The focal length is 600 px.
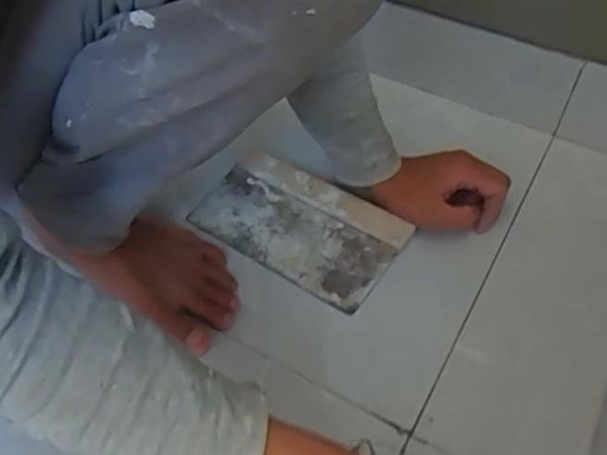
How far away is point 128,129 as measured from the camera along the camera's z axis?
344 millimetres

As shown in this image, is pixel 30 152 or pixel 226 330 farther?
pixel 226 330

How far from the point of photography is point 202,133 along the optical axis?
36.2 cm

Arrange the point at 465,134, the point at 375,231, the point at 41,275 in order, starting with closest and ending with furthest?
the point at 41,275 < the point at 375,231 < the point at 465,134

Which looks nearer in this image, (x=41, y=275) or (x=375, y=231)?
(x=41, y=275)

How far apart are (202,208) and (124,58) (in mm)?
312

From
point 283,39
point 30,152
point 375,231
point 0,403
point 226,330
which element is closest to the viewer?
point 283,39

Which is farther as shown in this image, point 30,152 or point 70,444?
point 30,152

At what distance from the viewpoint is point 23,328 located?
0.31 metres

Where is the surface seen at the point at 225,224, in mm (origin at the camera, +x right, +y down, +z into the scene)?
(-78, -3, 593)

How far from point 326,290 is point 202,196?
17.1 centimetres

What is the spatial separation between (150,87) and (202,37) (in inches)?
1.82

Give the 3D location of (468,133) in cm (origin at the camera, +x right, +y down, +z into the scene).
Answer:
(20.2, -11.6, 73.0)

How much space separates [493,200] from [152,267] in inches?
12.71

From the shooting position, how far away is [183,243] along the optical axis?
0.55m

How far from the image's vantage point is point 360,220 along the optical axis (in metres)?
0.58

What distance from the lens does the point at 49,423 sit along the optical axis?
0.31 metres

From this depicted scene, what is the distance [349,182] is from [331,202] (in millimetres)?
27

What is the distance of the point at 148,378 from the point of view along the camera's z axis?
327 mm

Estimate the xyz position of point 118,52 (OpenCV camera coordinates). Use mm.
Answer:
(-94, -89, 301)

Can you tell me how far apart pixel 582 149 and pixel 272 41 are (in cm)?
50.5

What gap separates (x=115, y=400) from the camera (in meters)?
0.32

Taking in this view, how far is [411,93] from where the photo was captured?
76.1 centimetres
